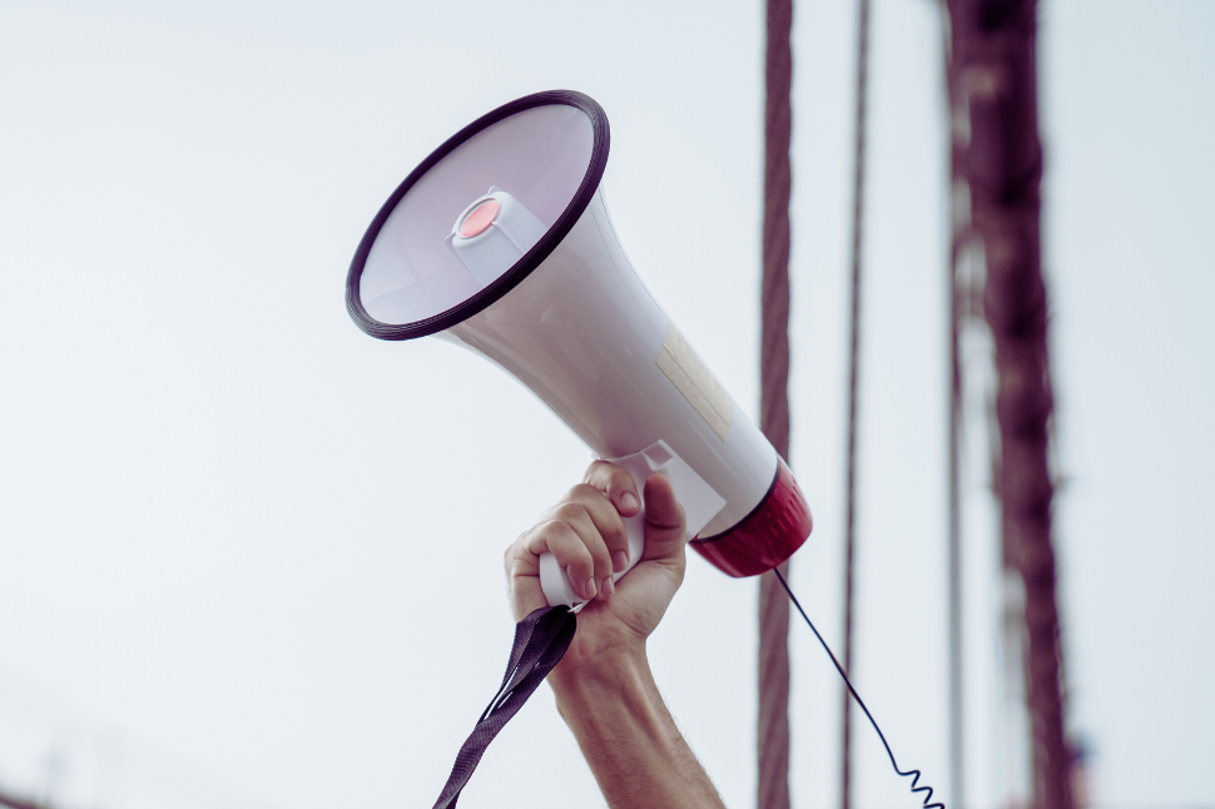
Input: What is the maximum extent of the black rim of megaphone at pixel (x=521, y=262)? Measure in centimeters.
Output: I make the black rim of megaphone at pixel (x=521, y=262) about 18.2 cm.
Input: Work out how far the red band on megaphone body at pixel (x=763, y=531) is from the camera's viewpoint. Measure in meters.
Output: Roughly 1.218 m from the viewpoint.
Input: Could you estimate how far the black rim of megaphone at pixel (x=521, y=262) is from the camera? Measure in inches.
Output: It's roughly 41.4 in from the lens.
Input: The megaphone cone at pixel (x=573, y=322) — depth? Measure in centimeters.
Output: The megaphone cone at pixel (x=573, y=322) sits about 108.3 cm away.
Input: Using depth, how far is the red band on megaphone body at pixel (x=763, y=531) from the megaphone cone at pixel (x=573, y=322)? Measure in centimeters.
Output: Estimated: 22.8 cm.
